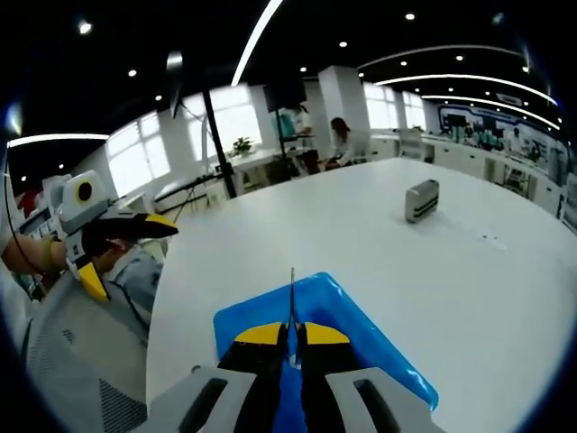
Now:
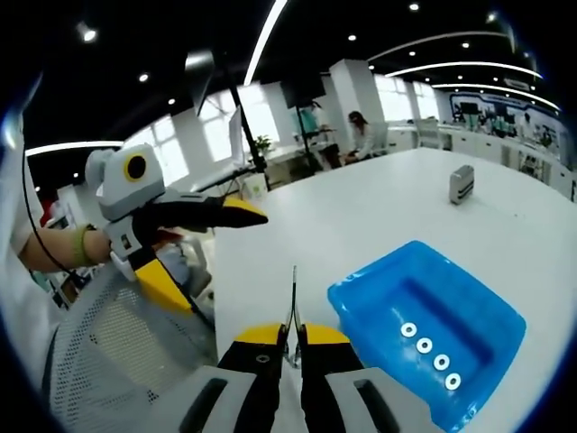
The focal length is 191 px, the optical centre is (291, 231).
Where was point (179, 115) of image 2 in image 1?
[165, 112]
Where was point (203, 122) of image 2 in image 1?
[188, 120]
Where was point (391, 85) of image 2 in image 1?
[380, 93]
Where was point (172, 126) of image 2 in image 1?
[157, 122]
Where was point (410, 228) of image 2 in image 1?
[347, 249]
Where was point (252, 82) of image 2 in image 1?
[240, 83]
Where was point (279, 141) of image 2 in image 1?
[262, 143]
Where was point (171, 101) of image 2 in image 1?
[158, 97]
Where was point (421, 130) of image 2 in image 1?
[404, 139]
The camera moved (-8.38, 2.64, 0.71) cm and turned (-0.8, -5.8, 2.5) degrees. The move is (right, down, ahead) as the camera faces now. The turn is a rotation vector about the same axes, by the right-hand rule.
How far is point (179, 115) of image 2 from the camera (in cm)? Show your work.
Match in image 1: (165, 112)
Lens distortion: too large to triangulate
Depth ≈ 300.1 cm
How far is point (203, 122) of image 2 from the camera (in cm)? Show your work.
Match in image 1: (188, 120)
Lens distortion: too large to triangulate
Depth ≈ 324.3 cm
